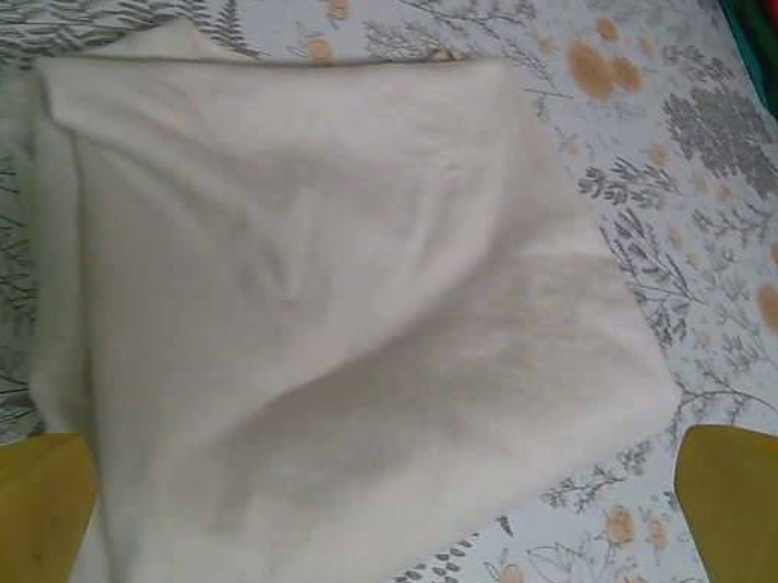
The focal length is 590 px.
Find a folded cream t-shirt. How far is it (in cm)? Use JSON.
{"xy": [324, 332], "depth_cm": 22.9}
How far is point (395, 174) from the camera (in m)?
0.268
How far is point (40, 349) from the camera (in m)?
0.177
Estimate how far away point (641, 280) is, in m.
0.361
